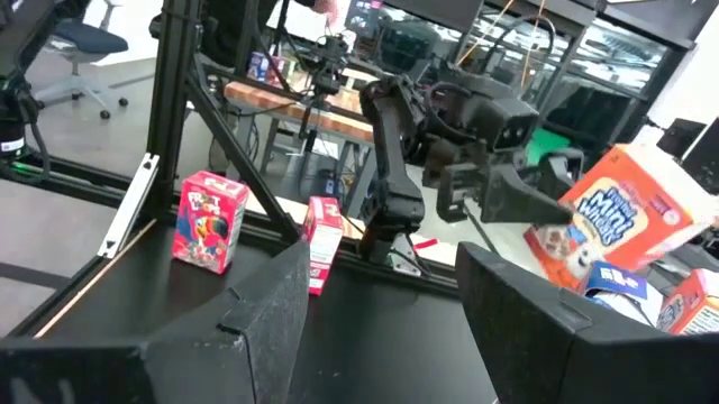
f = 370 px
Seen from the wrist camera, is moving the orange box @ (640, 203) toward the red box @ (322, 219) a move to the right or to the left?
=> left
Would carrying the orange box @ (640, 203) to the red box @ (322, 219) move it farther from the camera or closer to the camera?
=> farther
